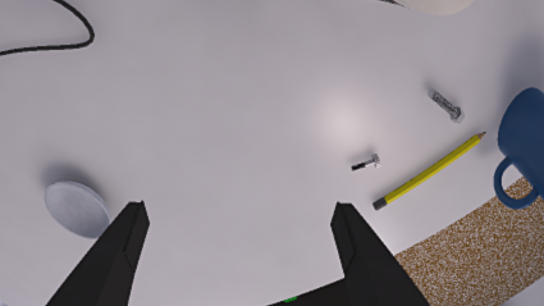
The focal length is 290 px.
Input: which closer to fingertip, the mug or the pencil
(1) the mug (2) the pencil
Output: 2
Input: Do we move right or left to line up with the bolt at (366, 163)?
(1) right (2) left
Output: 1
Input: I need the distance from the fingertips to the bolt at (452, 112).
(1) 8.1 inches (2) 15.2 inches (3) 28.7 inches
Output: 1
